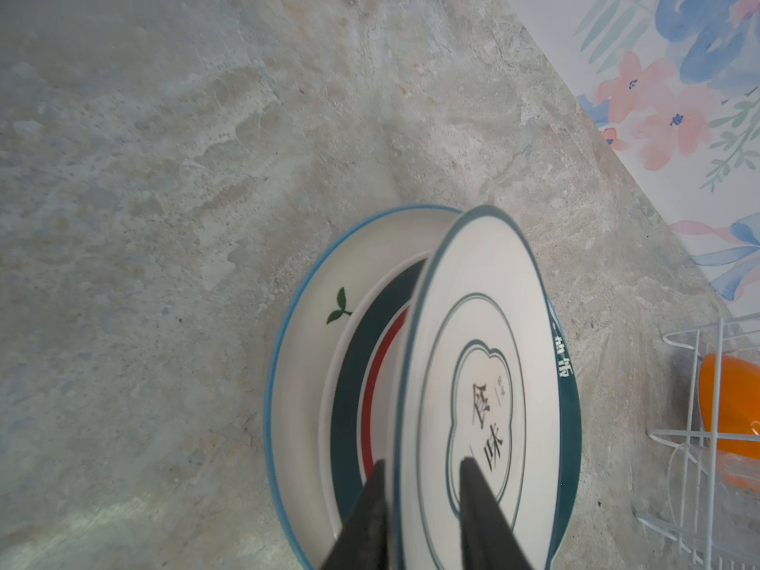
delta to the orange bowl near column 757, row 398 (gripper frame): right by 33 centimeters, down by 14 centimeters and forward by 17 centimeters
